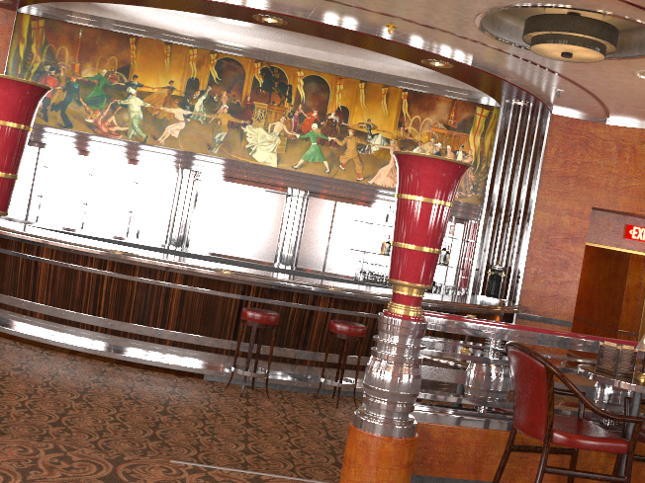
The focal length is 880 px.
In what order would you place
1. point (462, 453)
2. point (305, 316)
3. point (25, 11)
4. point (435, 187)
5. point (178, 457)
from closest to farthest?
point (435, 187) → point (462, 453) → point (178, 457) → point (305, 316) → point (25, 11)

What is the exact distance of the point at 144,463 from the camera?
4.10 meters

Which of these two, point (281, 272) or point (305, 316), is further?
point (281, 272)

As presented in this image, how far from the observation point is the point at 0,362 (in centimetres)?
752

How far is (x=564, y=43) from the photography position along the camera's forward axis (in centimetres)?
711

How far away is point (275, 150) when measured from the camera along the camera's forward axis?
1128 cm

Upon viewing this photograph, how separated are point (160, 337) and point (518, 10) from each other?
4.48 metres

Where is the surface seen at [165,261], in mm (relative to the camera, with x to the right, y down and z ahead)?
(-1440, 179, 8161)

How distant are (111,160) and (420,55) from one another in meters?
4.43

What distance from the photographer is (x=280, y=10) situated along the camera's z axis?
8.41 meters

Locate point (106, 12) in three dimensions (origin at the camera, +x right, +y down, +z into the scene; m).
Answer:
(-2.70, -2.87, 10.98)

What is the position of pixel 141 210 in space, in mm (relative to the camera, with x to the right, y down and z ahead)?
(-2313, -398, 11362)

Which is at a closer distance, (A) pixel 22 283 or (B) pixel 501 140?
(A) pixel 22 283

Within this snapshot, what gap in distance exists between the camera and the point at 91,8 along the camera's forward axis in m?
11.0

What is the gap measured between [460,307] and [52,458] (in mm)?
5787

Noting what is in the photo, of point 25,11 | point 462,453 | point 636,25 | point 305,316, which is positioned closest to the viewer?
point 462,453

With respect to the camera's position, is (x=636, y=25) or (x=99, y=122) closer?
(x=636, y=25)

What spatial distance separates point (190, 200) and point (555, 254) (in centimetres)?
476

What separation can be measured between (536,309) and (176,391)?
551 cm

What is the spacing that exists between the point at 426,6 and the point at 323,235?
470 cm

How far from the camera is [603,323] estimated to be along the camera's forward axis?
48.0 ft

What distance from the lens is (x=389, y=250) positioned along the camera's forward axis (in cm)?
1147

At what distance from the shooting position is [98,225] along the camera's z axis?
11.3 m
